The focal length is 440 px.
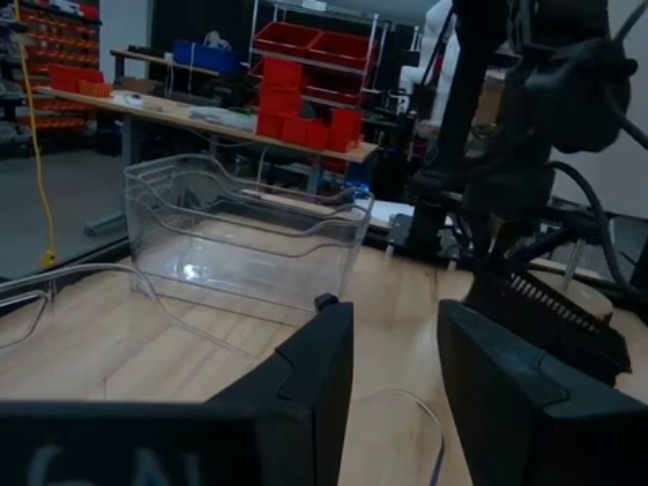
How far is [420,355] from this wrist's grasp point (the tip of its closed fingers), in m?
0.37

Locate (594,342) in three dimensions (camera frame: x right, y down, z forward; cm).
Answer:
(27.8, 10.2, 42.1)

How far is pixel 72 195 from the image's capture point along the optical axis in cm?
305.6

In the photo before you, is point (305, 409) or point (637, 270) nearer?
point (305, 409)

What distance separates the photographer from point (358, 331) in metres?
0.48

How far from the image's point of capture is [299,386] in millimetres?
63

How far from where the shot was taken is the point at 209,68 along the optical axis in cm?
351.7

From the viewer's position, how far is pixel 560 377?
6.3cm

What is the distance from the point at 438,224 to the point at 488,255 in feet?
0.91

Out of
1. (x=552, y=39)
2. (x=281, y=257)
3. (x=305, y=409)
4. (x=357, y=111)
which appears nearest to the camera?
(x=305, y=409)

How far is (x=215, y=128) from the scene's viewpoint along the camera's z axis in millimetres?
2142

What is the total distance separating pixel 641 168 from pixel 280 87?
185.1 cm

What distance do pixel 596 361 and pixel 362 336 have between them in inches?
9.34

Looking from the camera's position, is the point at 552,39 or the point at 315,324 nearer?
the point at 315,324

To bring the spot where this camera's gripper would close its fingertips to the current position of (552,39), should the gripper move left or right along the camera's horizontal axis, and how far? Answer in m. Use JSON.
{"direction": "right", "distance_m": 0.163}

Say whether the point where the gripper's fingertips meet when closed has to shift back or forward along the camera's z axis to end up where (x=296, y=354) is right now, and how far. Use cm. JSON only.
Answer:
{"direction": "back", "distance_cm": 3.4}

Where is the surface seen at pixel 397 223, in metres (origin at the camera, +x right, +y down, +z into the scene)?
(0.140, -0.037, 0.815)

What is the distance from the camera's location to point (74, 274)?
0.49m

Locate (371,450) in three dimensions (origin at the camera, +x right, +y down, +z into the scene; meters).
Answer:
(0.035, 0.151, 0.314)

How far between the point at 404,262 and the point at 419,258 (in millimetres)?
42

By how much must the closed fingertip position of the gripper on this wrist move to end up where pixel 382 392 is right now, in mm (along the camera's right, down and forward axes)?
(33, 113, 277)

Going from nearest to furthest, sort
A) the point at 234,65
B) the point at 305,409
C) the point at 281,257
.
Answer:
the point at 305,409 < the point at 281,257 < the point at 234,65

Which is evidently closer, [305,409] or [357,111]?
[305,409]

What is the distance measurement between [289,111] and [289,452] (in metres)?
2.23

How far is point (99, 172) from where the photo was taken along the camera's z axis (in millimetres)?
3615

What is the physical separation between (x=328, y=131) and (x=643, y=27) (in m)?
1.77

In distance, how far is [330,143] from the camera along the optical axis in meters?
2.21
